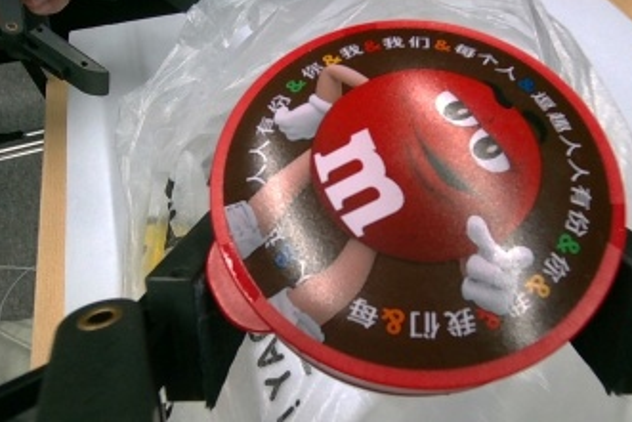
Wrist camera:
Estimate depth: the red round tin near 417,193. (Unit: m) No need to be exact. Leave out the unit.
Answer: 0.07
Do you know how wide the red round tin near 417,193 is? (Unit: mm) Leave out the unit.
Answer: 68
